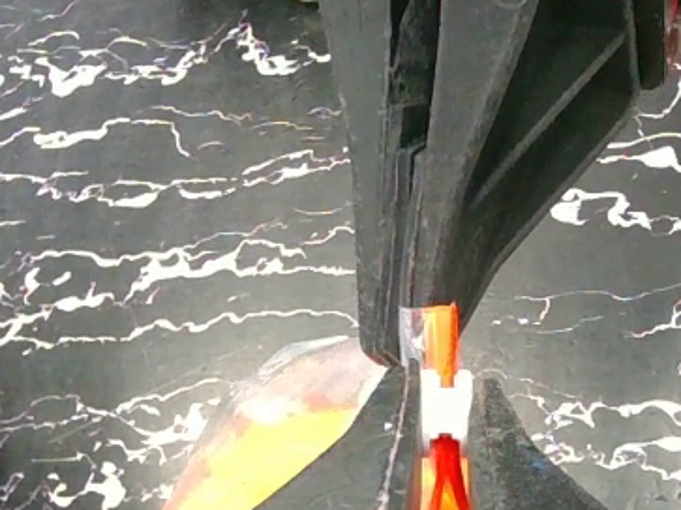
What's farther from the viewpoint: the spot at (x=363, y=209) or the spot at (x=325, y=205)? The spot at (x=325, y=205).
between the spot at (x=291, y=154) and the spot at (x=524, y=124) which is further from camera The spot at (x=291, y=154).
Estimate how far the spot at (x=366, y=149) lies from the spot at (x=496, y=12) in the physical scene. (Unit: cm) 3.6 cm.
